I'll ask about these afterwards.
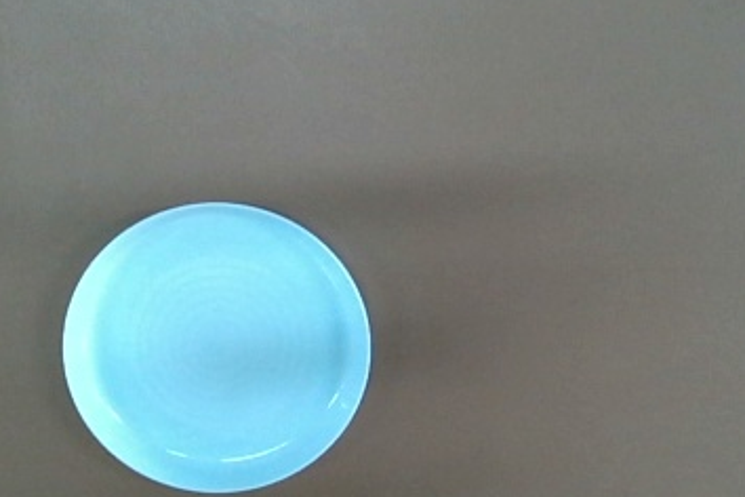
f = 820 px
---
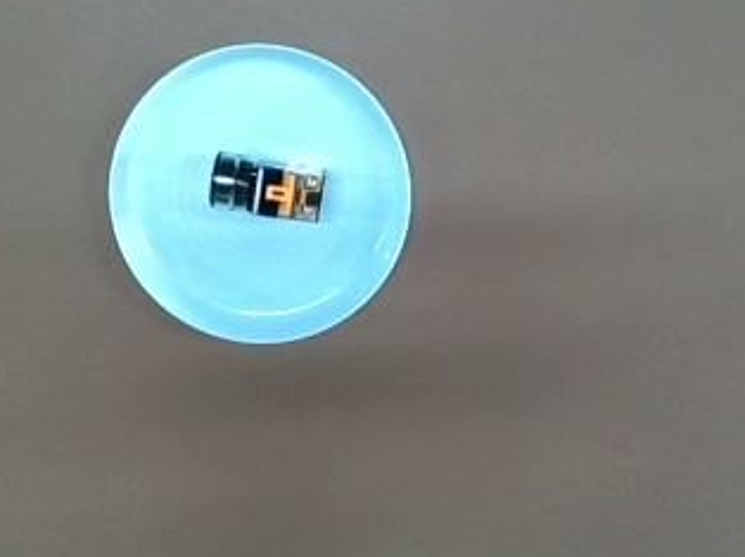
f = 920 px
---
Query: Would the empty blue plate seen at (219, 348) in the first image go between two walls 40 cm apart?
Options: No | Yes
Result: Yes
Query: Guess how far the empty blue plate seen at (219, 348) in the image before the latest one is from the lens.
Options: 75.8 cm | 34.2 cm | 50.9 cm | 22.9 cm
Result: 50.9 cm
